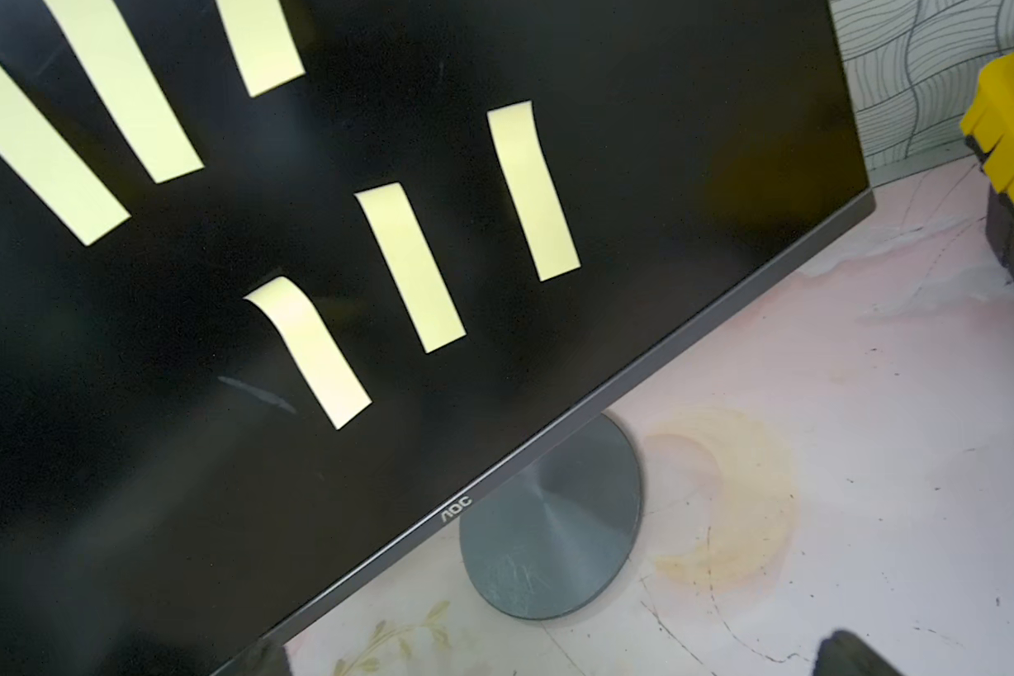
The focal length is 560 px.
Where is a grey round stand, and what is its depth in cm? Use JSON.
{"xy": [550, 532], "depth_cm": 52.2}
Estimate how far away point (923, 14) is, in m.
0.470
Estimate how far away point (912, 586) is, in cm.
38.5
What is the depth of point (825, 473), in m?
0.449
